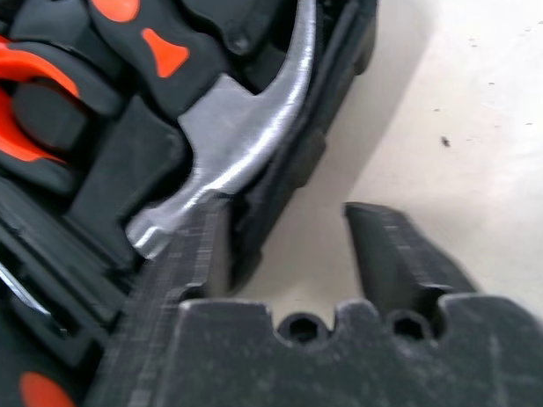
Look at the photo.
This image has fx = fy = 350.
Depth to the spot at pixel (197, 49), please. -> About 11.4 cm
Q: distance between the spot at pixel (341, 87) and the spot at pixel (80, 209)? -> About 10.1 cm
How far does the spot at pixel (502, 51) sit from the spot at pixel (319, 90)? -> About 6.5 cm
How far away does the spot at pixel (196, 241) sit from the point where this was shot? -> About 7.3 cm
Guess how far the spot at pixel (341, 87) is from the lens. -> About 10.3 cm
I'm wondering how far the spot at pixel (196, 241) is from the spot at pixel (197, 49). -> About 7.3 cm
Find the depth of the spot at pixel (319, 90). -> About 10.0 cm
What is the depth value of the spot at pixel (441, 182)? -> About 11.3 cm
